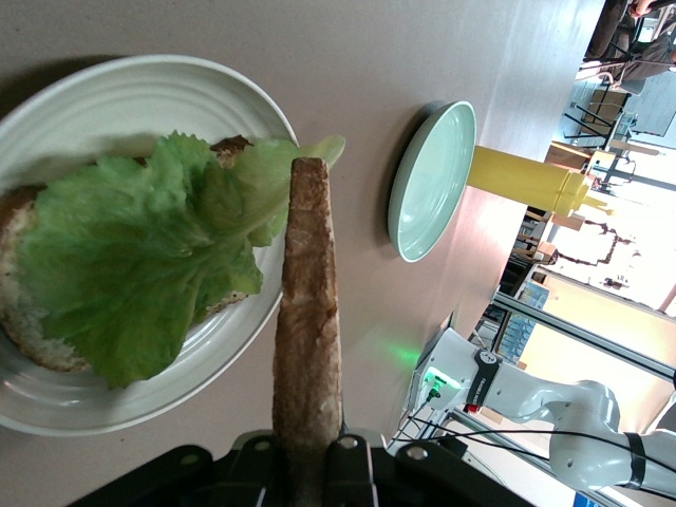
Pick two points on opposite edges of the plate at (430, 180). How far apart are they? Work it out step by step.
Real size ≈ 18.8 cm
Edges: (400, 255), (462, 101)
Size in pixels = √((462 − 400)² + (255 − 101)²) = 166 px
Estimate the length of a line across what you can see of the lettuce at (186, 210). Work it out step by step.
Real size ≈ 13.7 cm
Edges: (43, 328), (272, 140)
Size in pixels = √((272 − 43)² + (328 − 140)²) = 296 px
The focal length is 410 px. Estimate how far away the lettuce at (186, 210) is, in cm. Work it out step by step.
Distance = focal length × real size / size in pixels = 410 × 13.7 / 296 = 19.0 cm
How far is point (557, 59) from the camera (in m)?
0.903
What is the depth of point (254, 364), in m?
0.360
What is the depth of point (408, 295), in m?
0.656
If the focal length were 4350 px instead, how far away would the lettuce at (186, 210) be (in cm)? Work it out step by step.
Distance = focal length × real size / size in pixels = 4350 × 13.7 / 296 = 201.3 cm
